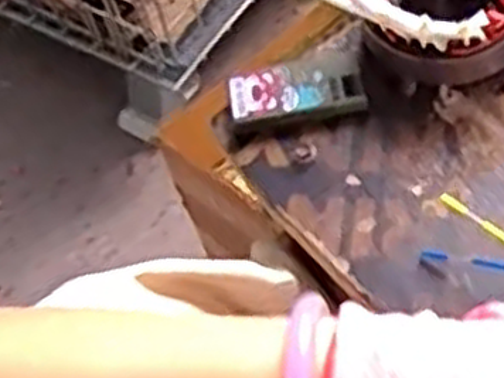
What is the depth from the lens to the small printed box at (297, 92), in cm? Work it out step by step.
Edge pixels: (227, 99), (360, 83)
True size across the view ≈ 6.7 cm
Size in the image = sqrt((360 - 227)^2 + (99 - 83)^2) = 134 px
Focal length ≈ 1000 px
Depth = focal length * true size / size in the image = 1000 * 6.7 / 134 = 50.0 cm
